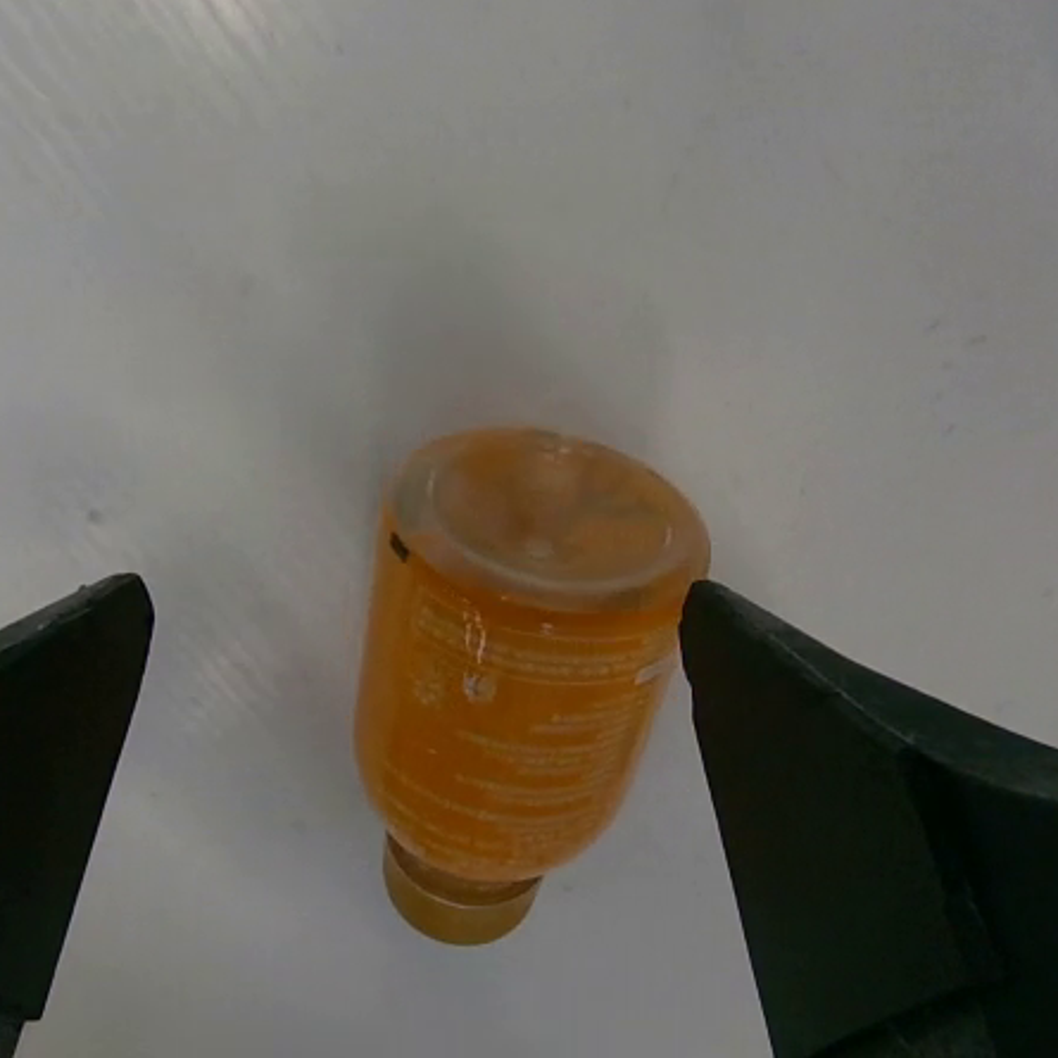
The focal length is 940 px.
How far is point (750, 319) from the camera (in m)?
0.22
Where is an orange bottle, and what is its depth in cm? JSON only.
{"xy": [538, 557], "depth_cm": 16.4}
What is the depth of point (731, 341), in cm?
21.7
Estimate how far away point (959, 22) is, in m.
0.20
